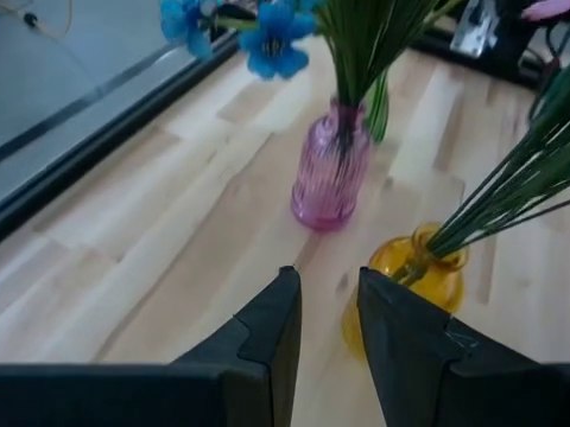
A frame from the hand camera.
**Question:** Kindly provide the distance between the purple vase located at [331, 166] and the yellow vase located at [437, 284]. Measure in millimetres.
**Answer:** 137

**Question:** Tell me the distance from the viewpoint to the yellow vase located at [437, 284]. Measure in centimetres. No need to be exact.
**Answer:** 23

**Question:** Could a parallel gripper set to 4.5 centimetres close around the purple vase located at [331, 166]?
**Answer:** No.

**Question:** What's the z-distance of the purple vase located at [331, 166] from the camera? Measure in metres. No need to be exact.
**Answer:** 0.32

